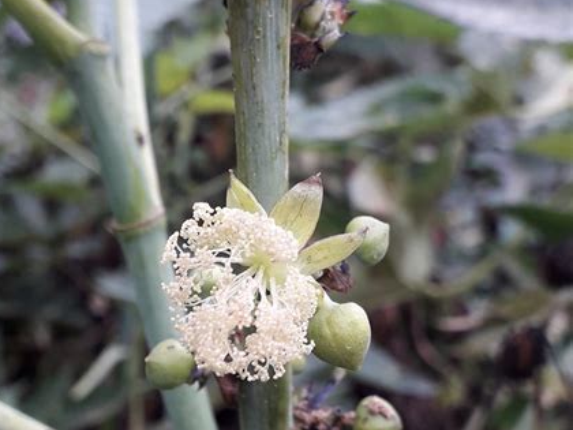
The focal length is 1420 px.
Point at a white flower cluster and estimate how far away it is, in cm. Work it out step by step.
Position in the image: (254, 277)
Edges: (202, 365), (314, 176)
Apparent size = √((314 − 202)² + (365 − 176)²) = 220 px
True size ≈ 2.8 cm
Depth = focal length × true size ÷ apparent size = 1420 × 2.8 ÷ 220 = 18.1 cm
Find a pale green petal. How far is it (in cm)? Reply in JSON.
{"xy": [300, 209], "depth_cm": 18.0}
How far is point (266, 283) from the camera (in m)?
0.181
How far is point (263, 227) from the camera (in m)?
0.178
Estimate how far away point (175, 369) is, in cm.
18.8
